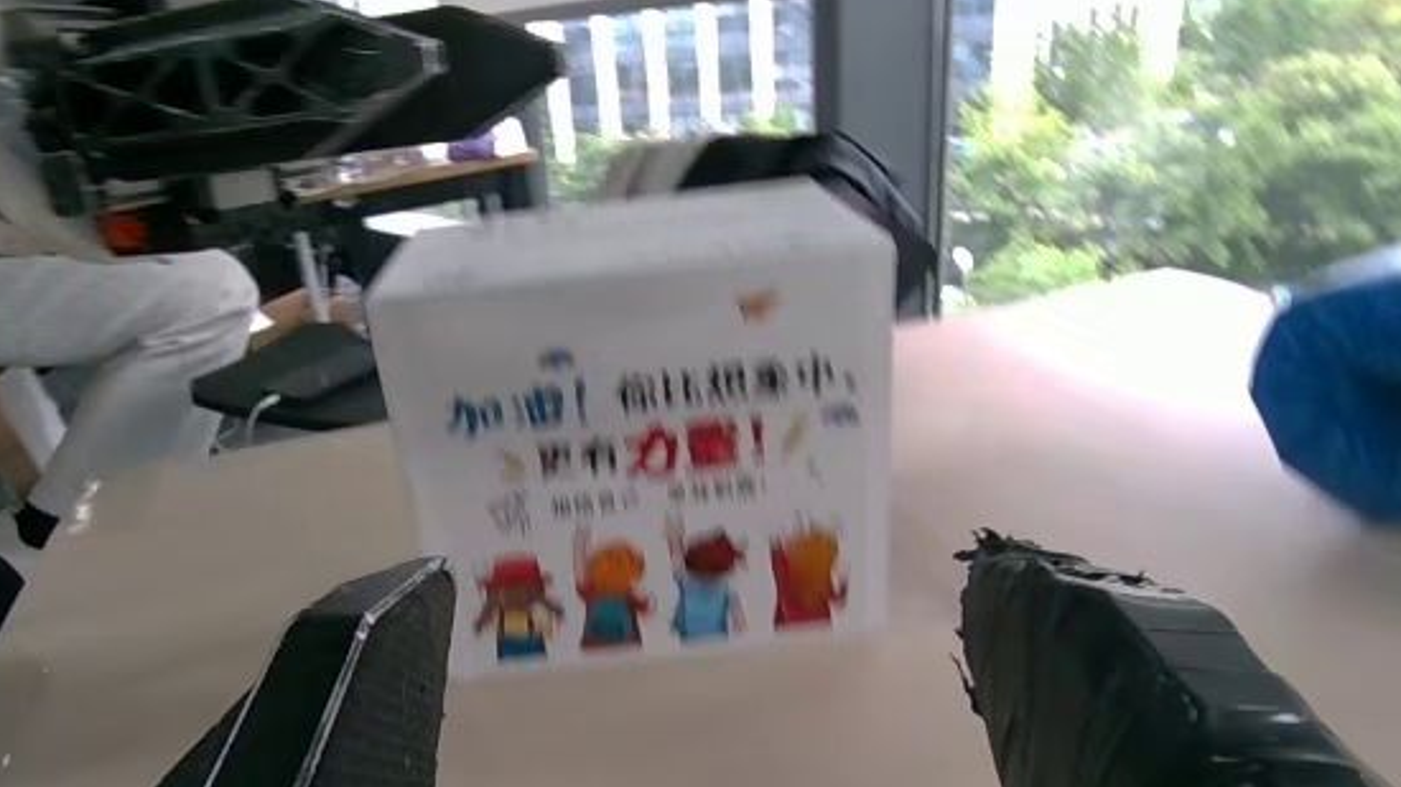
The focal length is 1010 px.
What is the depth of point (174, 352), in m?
1.04
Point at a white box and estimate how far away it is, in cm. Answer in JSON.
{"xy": [643, 434], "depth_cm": 32.0}
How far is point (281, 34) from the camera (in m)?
0.19
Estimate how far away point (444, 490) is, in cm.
32.7
